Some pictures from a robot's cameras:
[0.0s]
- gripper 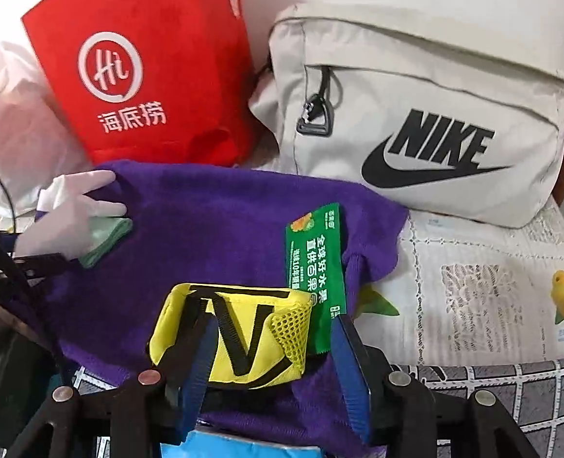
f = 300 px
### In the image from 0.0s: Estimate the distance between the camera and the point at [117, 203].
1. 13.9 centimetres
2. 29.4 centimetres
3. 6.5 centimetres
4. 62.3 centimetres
2

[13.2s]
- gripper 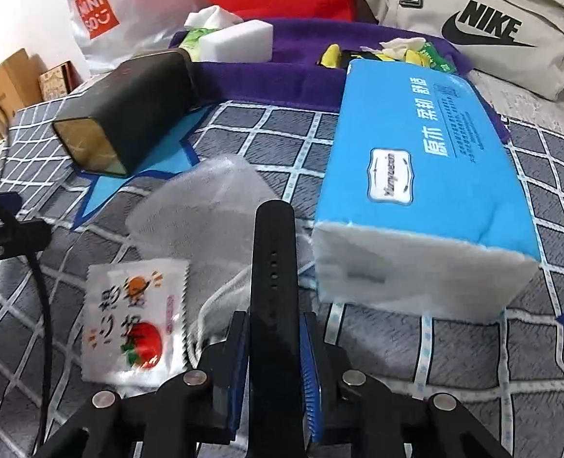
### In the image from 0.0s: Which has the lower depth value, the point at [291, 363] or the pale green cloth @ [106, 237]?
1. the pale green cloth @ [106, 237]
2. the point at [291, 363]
2

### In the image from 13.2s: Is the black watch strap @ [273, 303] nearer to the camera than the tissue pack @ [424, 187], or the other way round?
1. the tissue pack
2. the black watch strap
1

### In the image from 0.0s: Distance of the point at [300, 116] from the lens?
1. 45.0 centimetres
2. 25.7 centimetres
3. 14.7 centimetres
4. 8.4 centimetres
2

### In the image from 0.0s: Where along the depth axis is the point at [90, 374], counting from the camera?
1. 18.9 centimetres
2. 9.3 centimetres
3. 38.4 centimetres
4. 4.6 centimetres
1

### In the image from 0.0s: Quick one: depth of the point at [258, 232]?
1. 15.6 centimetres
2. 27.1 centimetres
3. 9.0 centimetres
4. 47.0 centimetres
2

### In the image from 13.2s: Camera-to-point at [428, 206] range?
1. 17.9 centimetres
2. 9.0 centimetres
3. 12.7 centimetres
2

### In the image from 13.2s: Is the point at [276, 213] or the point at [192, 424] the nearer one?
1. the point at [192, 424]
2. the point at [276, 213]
1

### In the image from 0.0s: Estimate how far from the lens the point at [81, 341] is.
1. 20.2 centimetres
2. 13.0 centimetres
1

